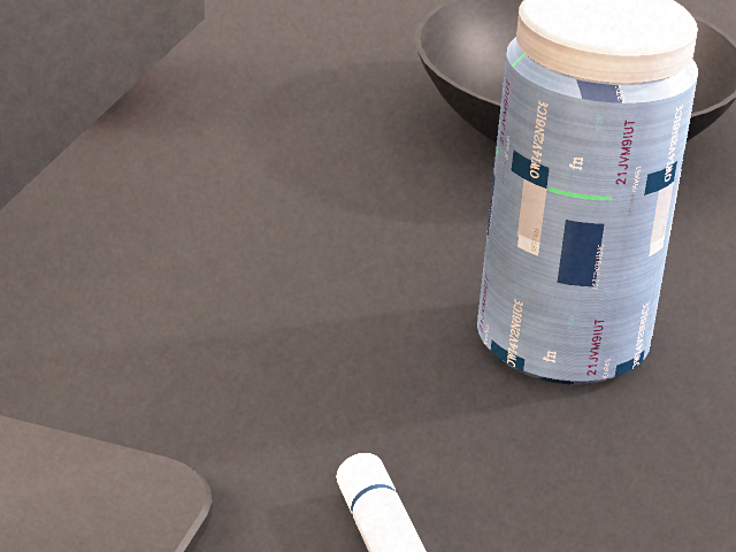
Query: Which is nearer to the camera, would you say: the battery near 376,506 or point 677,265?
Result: the battery near 376,506
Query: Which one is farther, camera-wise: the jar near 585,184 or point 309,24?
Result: point 309,24
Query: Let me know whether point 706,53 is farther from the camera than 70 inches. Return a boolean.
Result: false
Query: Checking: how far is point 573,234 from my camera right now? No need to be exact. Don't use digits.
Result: twenty-six inches
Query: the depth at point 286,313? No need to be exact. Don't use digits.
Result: thirty inches
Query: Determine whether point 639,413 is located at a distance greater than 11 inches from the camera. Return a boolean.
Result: true
